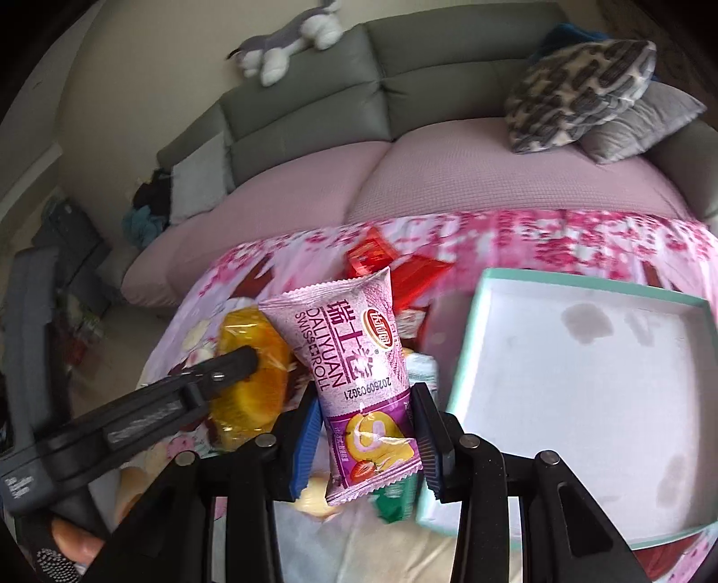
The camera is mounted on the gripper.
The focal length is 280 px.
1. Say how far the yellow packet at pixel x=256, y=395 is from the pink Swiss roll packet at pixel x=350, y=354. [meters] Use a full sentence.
As the crow flies, the yellow packet at pixel x=256, y=395 to the pink Swiss roll packet at pixel x=350, y=354 is 0.083 meters.
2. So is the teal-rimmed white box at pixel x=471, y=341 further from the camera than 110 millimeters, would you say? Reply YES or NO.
YES
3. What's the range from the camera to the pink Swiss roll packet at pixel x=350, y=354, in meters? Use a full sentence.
Seen from the camera, the pink Swiss roll packet at pixel x=350, y=354 lies at a depth of 0.102 meters.
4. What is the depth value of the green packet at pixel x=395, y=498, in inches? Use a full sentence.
The camera is separated from the green packet at pixel x=395, y=498 by 5.9 inches.
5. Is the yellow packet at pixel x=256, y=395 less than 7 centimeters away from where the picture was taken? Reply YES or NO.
NO
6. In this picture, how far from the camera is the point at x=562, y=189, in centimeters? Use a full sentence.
The depth of the point at x=562, y=189 is 31.7 centimeters.
